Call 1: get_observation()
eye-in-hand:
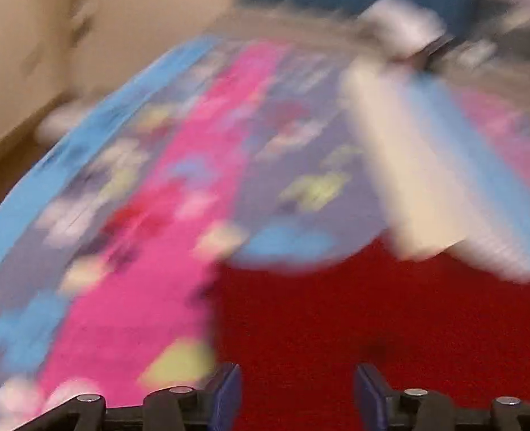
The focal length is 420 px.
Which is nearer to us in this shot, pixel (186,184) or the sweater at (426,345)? The sweater at (426,345)
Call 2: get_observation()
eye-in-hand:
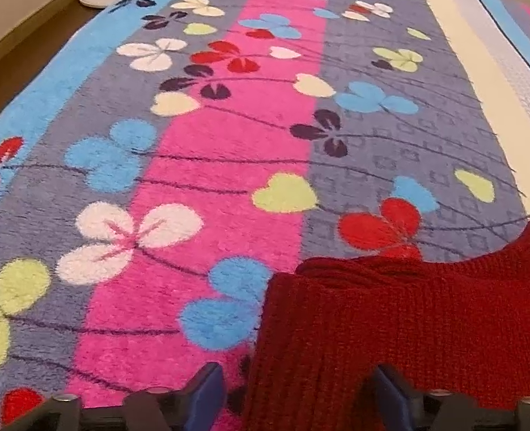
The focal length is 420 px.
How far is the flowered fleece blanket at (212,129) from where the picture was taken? 0.323 metres
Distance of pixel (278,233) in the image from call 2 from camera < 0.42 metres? Yes
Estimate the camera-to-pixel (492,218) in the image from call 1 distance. 0.563 metres
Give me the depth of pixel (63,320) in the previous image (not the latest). 0.296 metres
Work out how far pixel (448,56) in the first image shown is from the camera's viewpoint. 1.912 metres
